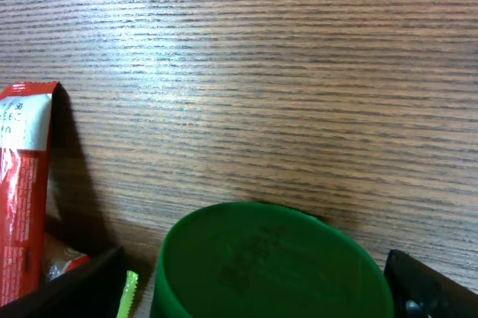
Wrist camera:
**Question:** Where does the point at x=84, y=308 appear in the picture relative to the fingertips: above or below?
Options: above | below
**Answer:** below

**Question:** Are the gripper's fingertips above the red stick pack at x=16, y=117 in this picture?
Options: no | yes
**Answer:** no

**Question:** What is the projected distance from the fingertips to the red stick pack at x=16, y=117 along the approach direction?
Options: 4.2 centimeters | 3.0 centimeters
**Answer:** 4.2 centimeters

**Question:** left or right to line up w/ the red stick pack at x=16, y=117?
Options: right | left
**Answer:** left

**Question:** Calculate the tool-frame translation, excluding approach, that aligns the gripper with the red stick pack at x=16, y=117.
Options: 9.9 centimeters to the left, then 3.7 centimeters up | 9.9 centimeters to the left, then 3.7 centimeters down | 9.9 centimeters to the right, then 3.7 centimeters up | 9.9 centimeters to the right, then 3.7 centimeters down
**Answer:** 9.9 centimeters to the left, then 3.7 centimeters up

